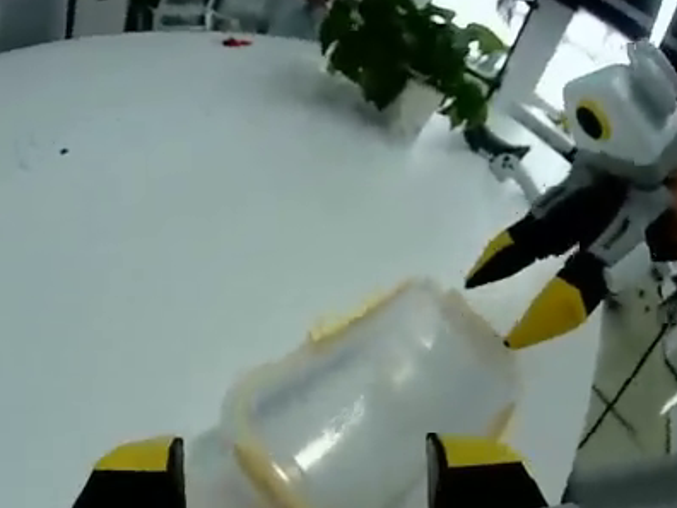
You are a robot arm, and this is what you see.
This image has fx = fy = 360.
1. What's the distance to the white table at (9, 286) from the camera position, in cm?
18.7 cm.
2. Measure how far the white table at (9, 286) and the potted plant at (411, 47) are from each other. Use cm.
62.7 cm.
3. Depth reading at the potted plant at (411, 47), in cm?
53.2 cm.
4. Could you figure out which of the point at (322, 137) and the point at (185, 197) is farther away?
The point at (322, 137).
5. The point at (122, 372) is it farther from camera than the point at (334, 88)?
No.
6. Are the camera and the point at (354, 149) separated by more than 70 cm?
No.
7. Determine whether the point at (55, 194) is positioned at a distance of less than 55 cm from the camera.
Yes.
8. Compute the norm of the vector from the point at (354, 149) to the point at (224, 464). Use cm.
46.6 cm.
